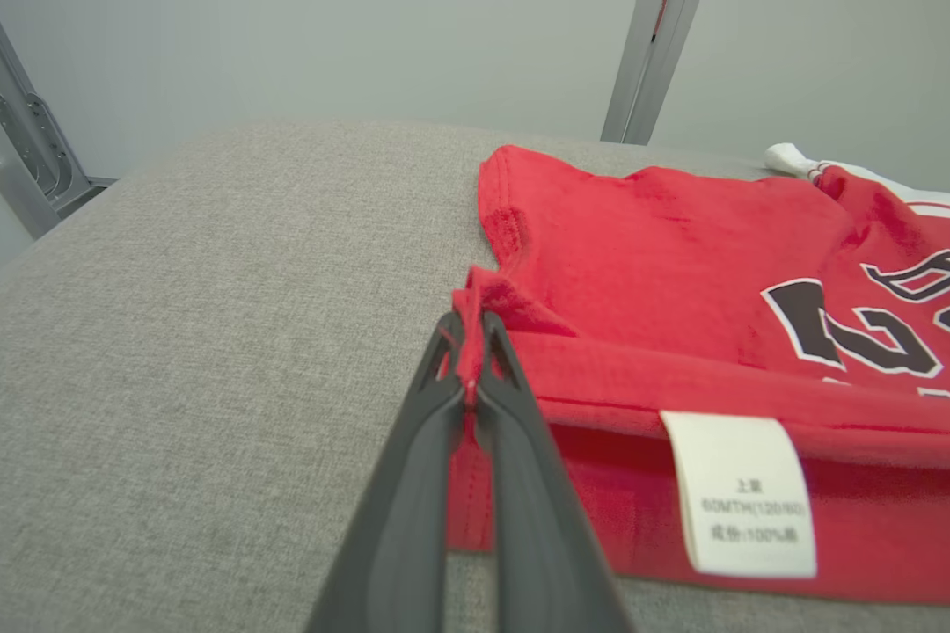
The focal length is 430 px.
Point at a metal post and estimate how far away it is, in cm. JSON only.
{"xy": [650, 69], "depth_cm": 58.0}
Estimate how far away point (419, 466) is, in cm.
6.4
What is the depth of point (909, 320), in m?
0.190
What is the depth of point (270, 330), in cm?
18.3
